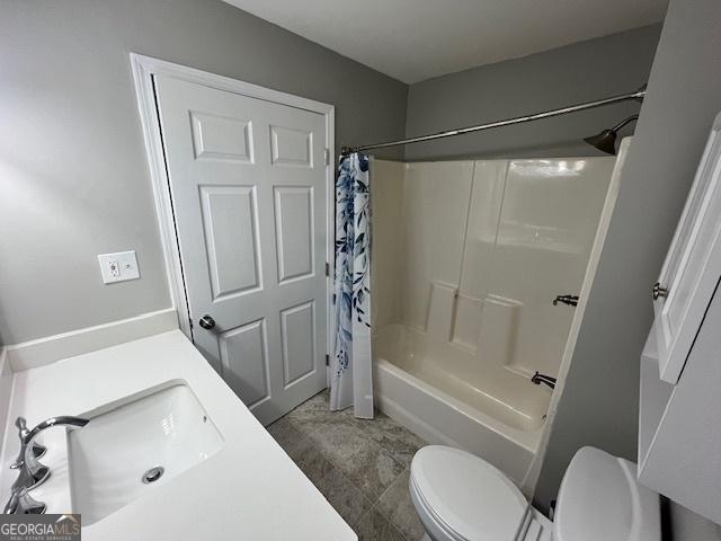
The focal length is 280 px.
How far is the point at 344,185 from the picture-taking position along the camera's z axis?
65.8 inches

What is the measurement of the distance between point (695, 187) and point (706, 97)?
22 centimetres

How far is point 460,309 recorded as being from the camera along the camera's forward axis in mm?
2094

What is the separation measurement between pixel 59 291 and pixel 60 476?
667 mm

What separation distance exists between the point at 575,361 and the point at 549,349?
3.04 ft

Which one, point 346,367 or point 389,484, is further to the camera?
point 346,367

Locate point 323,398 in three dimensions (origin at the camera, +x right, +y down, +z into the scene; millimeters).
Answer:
(-269, 939, 2080)

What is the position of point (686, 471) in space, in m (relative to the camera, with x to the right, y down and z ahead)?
(0.53, 0.32, 0.46)

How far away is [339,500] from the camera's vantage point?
140 cm

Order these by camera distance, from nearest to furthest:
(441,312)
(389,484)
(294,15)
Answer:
(294,15) → (389,484) → (441,312)

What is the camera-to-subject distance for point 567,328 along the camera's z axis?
1.65 meters

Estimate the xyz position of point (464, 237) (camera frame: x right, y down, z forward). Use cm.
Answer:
(73, -23, 198)

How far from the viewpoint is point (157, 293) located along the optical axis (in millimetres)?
1240

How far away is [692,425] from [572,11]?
61.3 inches

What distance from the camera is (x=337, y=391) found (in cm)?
194

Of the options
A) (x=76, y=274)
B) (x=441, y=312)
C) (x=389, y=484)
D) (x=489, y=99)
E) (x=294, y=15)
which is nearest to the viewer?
(x=76, y=274)

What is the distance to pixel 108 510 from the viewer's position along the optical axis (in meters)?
0.73

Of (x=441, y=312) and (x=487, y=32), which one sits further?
(x=441, y=312)

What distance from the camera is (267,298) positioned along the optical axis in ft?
5.28

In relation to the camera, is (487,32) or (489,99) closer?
(487,32)

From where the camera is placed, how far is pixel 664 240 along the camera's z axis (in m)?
0.74

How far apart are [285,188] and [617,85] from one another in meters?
1.73

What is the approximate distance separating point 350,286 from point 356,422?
0.91 meters
